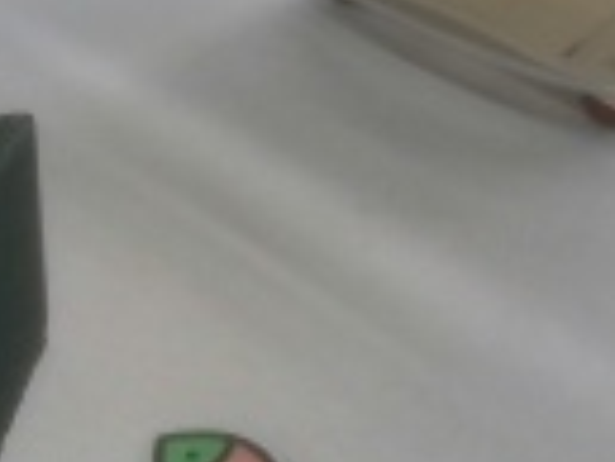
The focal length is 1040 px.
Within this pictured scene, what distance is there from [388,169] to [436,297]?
45mm

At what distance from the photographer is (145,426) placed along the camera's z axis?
0.696ft

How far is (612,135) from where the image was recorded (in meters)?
0.272

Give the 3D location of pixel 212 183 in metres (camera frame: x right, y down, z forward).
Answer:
(-0.024, -0.013, 0.263)

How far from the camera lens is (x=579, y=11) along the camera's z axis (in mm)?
239

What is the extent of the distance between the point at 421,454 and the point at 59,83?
0.156 metres

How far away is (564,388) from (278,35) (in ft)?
0.476

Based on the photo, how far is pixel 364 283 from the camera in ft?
0.779

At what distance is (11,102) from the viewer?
290 mm

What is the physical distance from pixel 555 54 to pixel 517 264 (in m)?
0.053

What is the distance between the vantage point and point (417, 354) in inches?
8.79

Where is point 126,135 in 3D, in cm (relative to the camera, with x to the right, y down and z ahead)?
(-4.9, -2.6, 27.8)

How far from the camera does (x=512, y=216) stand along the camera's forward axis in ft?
0.826

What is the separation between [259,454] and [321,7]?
0.168 m

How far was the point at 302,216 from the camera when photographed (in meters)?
0.254

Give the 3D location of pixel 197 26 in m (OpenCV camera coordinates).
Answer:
(-0.034, -0.064, 0.315)

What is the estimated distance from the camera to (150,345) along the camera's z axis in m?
0.226
